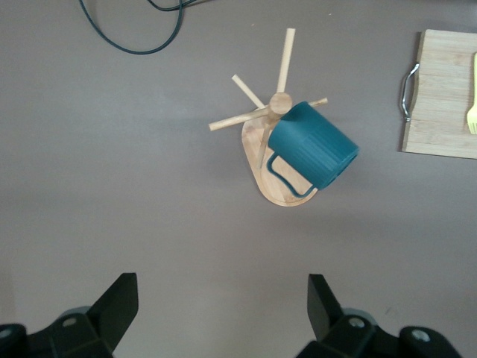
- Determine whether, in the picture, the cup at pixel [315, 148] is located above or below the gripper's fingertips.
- above
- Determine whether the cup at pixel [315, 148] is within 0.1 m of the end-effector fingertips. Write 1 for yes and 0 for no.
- 0
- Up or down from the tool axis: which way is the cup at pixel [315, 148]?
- up
